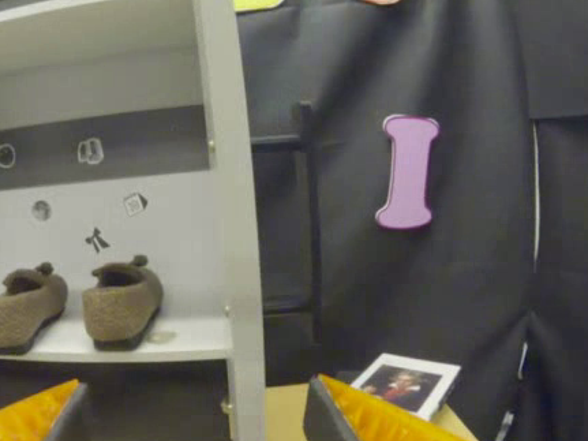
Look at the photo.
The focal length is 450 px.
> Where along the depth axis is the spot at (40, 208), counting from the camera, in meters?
0.671 m
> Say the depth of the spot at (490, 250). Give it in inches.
42.5 in
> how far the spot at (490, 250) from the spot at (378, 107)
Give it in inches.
20.0 in
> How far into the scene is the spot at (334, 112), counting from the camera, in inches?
39.2 in
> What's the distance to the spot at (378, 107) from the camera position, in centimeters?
100.8 cm
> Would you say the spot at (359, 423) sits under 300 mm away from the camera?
Yes
